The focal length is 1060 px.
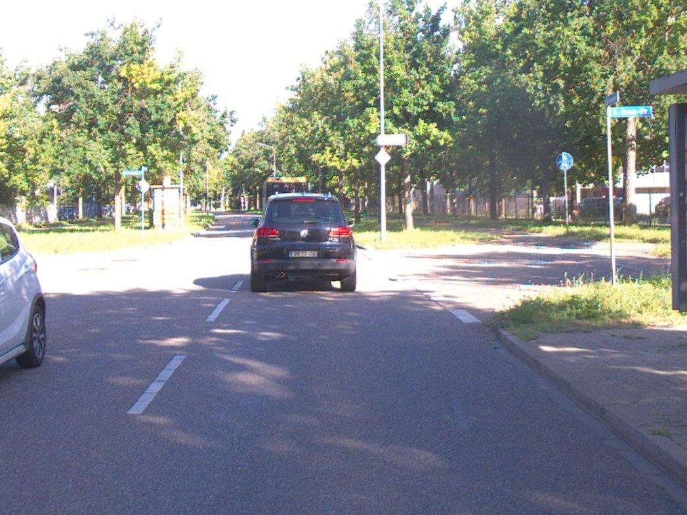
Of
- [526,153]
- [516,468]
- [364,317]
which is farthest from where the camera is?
[526,153]

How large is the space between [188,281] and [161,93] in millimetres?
27643

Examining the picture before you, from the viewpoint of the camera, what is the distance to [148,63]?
47557 millimetres

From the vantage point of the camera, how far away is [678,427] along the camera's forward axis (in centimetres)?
721

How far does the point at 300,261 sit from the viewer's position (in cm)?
1730

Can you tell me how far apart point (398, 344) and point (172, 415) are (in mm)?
4193

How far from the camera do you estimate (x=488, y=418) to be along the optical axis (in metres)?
7.93

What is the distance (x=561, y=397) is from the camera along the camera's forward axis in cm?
886

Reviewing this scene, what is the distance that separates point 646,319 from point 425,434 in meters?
6.05

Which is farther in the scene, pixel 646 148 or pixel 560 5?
pixel 646 148

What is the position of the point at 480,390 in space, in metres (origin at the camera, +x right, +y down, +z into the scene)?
(1.16, 1.06, 9.03)

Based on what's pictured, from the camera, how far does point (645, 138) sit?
158 ft

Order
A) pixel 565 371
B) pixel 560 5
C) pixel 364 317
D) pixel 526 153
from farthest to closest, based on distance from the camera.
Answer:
pixel 526 153, pixel 560 5, pixel 364 317, pixel 565 371

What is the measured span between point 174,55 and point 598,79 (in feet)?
65.3

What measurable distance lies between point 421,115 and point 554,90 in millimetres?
8364

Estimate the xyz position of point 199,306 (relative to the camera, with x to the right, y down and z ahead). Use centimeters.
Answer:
(-217, 70, 1592)

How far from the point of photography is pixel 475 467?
6.53 metres

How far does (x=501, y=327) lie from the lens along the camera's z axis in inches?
513

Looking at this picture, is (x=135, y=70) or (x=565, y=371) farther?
(x=135, y=70)

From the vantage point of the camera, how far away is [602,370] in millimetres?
9436

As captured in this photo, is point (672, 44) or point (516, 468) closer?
point (516, 468)

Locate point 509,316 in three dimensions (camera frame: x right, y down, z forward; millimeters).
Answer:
(2104, 708, 13475)

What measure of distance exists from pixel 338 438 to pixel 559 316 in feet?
20.8
